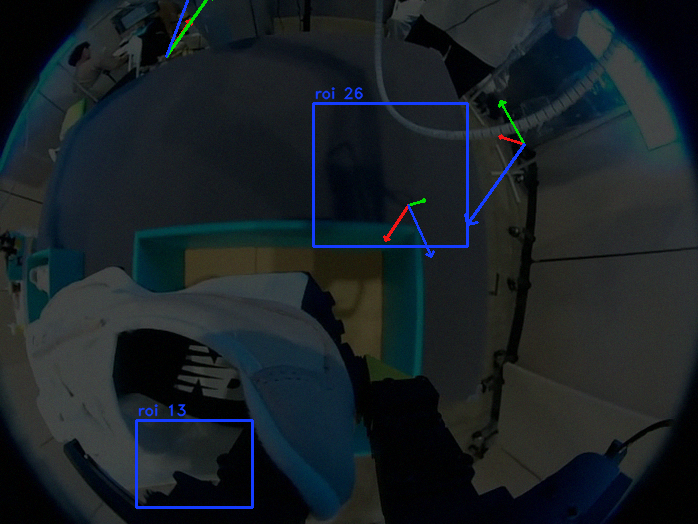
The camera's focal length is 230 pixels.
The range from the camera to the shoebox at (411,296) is 27 cm.
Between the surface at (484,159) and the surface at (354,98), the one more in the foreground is the surface at (354,98).
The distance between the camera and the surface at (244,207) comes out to 37 cm.
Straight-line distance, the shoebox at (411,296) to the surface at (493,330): 140 cm.
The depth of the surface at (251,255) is 36 cm.
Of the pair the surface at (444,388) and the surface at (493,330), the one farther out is the surface at (493,330).
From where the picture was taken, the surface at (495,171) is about 132 cm away.
